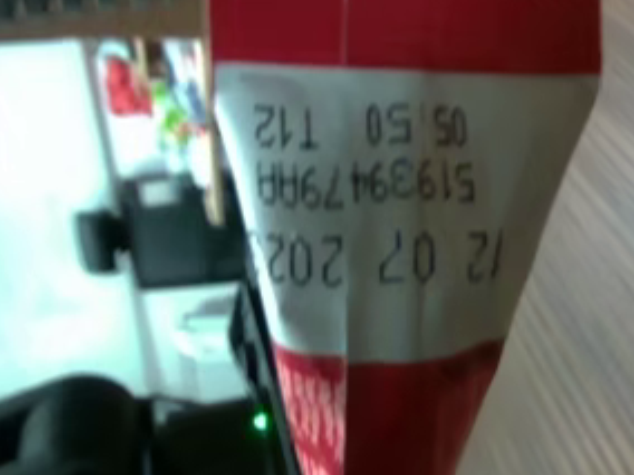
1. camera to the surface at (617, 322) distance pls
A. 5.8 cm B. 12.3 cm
B
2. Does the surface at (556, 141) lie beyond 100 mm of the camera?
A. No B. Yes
A
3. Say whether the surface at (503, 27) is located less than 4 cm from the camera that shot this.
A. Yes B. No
B
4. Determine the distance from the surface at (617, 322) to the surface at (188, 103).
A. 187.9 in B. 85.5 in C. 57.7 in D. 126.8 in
B
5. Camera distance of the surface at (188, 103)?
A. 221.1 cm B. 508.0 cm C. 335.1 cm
A
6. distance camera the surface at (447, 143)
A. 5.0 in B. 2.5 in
B
